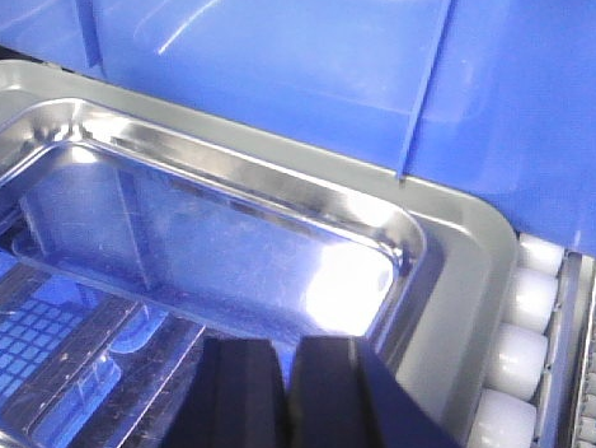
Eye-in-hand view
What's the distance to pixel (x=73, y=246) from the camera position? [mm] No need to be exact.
325 mm
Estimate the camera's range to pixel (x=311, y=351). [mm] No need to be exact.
103 mm
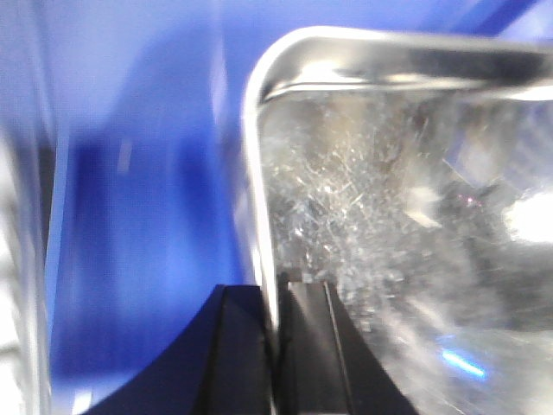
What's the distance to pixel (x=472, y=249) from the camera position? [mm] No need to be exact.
193 mm
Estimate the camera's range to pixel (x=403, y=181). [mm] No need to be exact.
191 mm
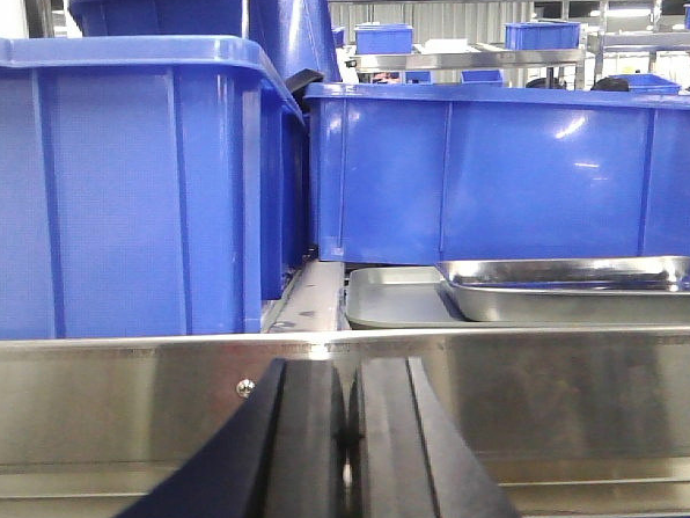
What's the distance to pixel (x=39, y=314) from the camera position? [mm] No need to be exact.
300 mm
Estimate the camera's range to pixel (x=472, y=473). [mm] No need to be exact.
79 mm
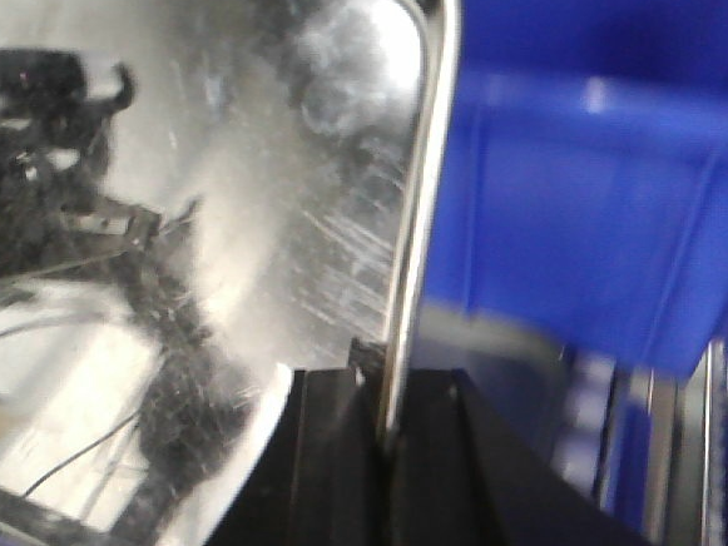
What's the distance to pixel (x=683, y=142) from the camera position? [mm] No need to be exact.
269 mm
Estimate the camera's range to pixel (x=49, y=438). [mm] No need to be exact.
207 mm
